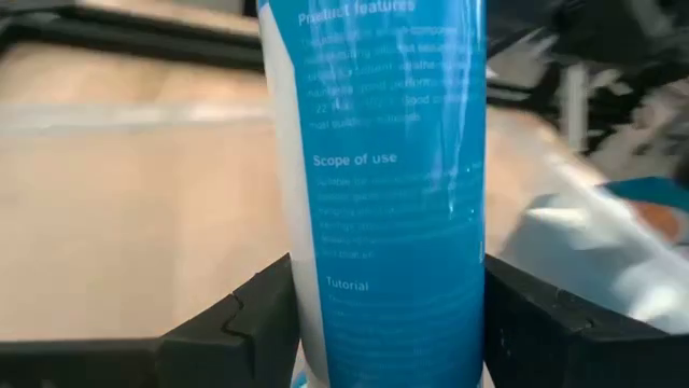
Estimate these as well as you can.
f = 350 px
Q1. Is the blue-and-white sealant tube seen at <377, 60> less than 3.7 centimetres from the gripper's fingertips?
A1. No

